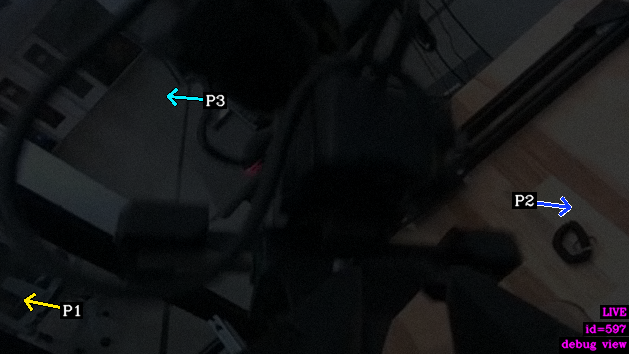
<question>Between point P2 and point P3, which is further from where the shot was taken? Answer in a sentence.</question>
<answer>I'd go with point P3.</answer>
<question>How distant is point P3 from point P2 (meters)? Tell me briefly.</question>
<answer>Roughly 5.4 meters.</answer>
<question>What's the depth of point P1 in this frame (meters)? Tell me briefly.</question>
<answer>About 3.1 meters from the camera.</answer>
